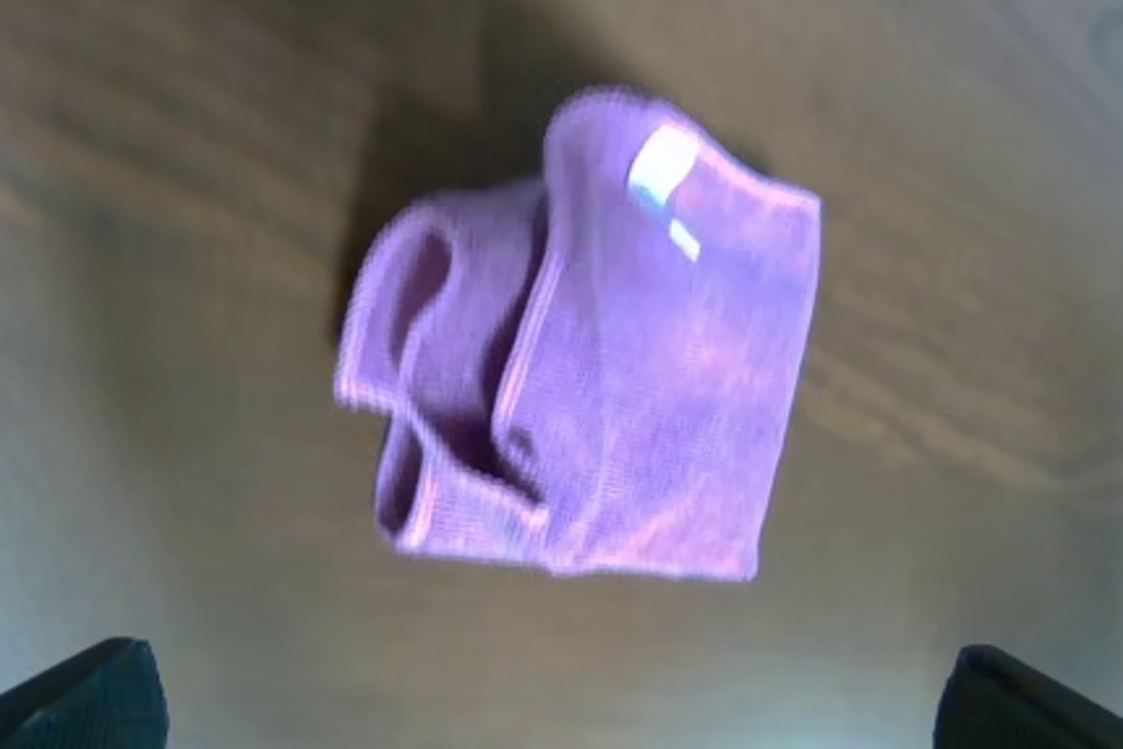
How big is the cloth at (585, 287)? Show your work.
Physical size ≈ 12.6 cm
Edges: (525, 562), (628, 93)
Size in the image = sqrt((628 - 525)^2 + (562 - 93)^2) = 480 px
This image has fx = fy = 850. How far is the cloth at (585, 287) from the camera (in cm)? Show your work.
Depth = focal length * physical size / size in the image = 850 * 12.6 / 480 = 22.3 cm
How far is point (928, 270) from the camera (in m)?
0.39
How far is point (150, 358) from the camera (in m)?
0.21
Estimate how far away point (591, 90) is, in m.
0.28
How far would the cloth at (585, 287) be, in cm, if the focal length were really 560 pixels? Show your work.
Depth = focal length * physical size / size in the image = 560 * 12.6 / 480 = 14.7 cm
